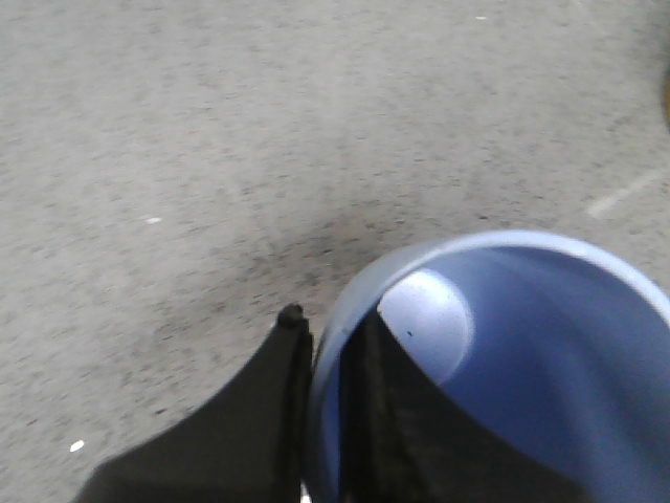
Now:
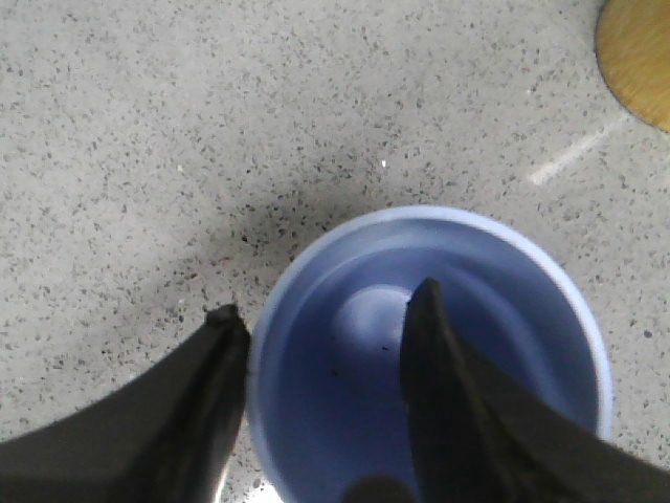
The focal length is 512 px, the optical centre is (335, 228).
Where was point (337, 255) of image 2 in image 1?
moved
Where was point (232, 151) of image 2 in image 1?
[368, 155]
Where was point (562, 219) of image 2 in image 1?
[628, 233]
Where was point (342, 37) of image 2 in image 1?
[460, 76]
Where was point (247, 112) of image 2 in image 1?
[382, 127]
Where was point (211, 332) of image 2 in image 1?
on the gripper
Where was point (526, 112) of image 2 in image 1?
[604, 147]
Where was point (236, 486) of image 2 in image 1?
hidden
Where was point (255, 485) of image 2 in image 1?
hidden
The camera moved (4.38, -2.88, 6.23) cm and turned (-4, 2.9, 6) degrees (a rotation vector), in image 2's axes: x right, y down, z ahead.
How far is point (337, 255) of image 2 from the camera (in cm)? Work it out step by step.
Match in image 1: it moved, so can't triangulate
Estimated depth ≈ 13.1 cm
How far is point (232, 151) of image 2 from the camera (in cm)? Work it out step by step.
Match in image 1: (368, 155)
Lens distortion: small
Corrected for the turn = (368, 155) rotated by (4, -2.9, -6) degrees = (333, 117)
Disparity in x = 333 - 232 = 101 px
Pixels from centre = 333 - 335 = -2 px
Depth = (focal length · move right - pixels from centre · move ahead) / disparity = (512 · 4.38 - (-2) · 6.23) / 101 = (2242.56 - (-12.46)) / 101 = 2255.02 / 101 = 22.3 cm
